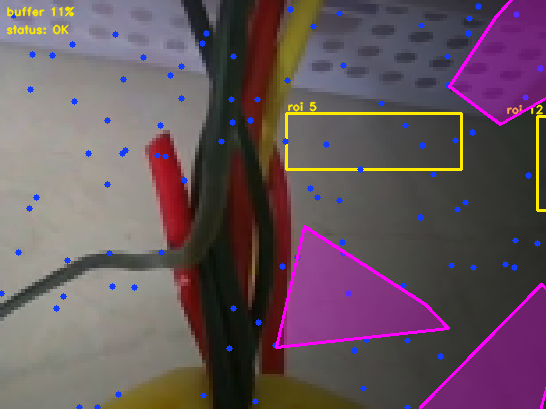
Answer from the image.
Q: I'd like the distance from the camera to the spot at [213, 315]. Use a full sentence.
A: In camera coordinates, the spot at [213, 315] has a depth of 0.083 m.
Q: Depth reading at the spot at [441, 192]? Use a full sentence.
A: The camera is separated from the spot at [441, 192] by 0.347 m.
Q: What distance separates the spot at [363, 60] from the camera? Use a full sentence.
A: From where the picture was taken, the spot at [363, 60] is about 0.324 m away.
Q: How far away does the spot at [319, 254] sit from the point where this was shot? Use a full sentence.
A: Relative to the camera, the spot at [319, 254] sits at a depth of 0.321 m.
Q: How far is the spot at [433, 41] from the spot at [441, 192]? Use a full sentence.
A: In the real scene, the spot at [433, 41] and the spot at [441, 192] are separated by 0.067 m, point to point.
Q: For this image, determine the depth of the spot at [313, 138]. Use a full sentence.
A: Seen from the camera, the spot at [313, 138] lies at a depth of 0.343 m.
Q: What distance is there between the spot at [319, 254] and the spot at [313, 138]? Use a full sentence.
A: The real-world distance between the spot at [319, 254] and the spot at [313, 138] is approximately 0.051 m.
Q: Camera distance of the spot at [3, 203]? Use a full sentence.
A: The camera sees the spot at [3, 203] at a depth of 0.298 m.
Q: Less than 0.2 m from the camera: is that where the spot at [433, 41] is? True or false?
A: False.
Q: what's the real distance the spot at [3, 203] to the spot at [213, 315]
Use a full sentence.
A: In the real scene, the spot at [3, 203] and the spot at [213, 315] are separated by 0.235 m, point to point.
